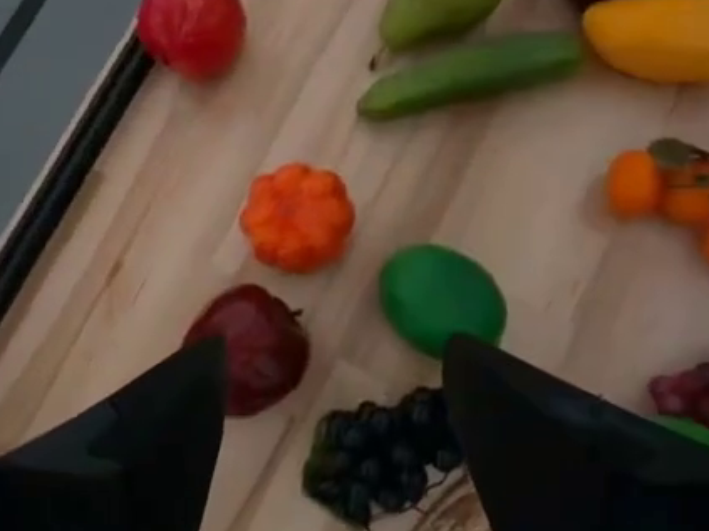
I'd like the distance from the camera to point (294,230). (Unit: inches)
13.9

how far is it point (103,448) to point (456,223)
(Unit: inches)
14.4

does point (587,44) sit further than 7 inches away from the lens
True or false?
True.

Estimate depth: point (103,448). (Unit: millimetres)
59

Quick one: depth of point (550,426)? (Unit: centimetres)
7.5

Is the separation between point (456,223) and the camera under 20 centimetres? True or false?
False.

